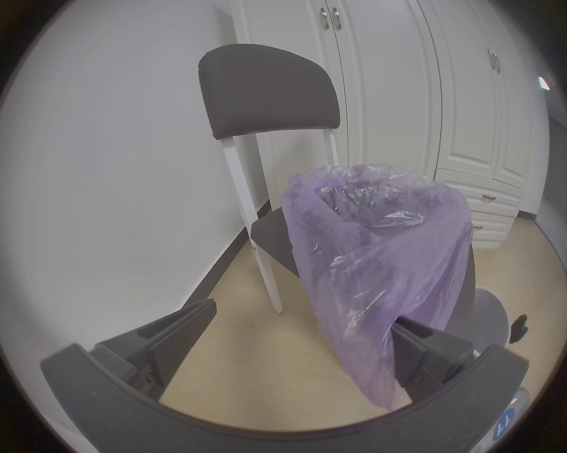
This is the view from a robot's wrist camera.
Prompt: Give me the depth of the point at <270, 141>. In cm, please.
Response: It's 63.0cm away.

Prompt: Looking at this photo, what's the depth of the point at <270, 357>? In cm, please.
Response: Roughly 42.1cm.

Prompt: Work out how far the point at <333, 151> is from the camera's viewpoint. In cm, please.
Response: 44.5cm, roughly.

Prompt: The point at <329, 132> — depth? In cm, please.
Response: That's 41.7cm.

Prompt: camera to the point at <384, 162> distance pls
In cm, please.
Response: The depth is 53.1cm.

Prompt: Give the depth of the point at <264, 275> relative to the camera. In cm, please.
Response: Roughly 43.1cm from the viewpoint.

